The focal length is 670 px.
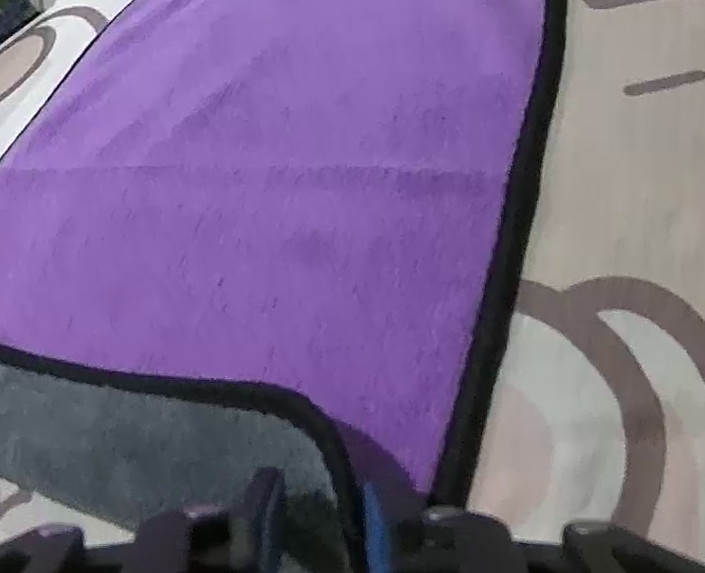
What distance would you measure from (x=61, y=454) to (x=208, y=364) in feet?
0.191

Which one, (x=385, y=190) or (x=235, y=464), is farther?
(x=385, y=190)

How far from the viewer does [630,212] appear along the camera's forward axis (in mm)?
206

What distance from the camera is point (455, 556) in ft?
0.276

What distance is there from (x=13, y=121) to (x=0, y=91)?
0.199ft

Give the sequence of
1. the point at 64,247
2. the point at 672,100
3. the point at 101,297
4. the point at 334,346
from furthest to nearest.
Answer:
the point at 64,247
the point at 101,297
the point at 672,100
the point at 334,346

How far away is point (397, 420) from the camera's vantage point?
18.6cm

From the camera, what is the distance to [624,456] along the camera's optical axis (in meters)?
0.163

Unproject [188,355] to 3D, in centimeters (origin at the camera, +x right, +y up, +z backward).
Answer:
(-5.5, -2.3, -22.1)

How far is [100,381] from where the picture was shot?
0.714 ft

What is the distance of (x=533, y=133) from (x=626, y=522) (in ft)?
0.459

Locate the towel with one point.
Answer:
(270,170)

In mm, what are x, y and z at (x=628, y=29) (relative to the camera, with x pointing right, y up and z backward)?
(119, 111, -256)

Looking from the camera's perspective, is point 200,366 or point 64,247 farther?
point 64,247

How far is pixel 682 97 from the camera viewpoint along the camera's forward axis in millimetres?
226

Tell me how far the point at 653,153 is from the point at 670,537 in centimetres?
13.1

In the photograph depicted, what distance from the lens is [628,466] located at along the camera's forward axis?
16.1 cm

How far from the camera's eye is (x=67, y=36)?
1.414 ft
